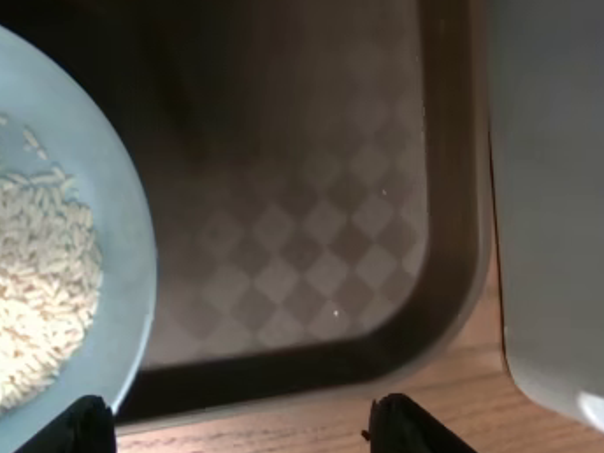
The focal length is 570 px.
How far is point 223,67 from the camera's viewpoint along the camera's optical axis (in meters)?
0.176

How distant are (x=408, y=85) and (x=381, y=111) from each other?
0.013 metres

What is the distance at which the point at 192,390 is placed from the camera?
7.03 inches

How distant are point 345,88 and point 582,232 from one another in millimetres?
84

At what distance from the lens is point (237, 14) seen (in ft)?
0.577

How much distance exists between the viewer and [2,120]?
0.492 feet

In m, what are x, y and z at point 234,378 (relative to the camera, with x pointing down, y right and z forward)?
(0.049, -0.022, 0.184)

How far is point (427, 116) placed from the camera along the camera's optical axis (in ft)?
0.652

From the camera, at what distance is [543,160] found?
189 millimetres

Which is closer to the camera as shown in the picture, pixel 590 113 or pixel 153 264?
pixel 153 264

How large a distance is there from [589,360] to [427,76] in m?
0.103

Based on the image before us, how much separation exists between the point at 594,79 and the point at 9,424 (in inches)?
7.34

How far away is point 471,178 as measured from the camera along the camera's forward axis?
0.196 meters

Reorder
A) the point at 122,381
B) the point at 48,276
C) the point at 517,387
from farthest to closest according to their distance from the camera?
1. the point at 517,387
2. the point at 48,276
3. the point at 122,381

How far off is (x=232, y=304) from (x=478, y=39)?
11.7 cm

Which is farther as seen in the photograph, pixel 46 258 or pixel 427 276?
pixel 427 276

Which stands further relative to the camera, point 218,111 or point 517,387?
point 517,387

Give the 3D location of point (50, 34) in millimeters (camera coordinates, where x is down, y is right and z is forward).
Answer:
(-56, -74, 159)

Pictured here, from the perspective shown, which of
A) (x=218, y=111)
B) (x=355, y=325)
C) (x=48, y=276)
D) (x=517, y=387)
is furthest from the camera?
(x=517, y=387)

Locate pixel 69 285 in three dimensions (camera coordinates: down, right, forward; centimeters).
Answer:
(1.7, -6.7, 15.7)

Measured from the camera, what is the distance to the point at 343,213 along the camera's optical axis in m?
0.193

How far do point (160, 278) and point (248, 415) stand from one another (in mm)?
56

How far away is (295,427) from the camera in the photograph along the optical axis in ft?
0.649
